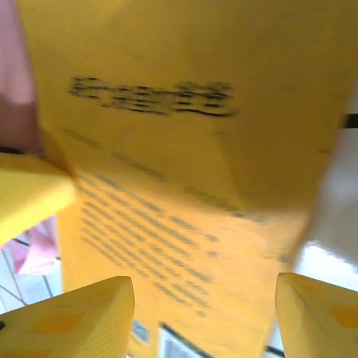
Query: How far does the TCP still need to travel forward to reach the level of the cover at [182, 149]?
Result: I'd say 3.4 cm.
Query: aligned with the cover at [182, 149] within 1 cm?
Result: No
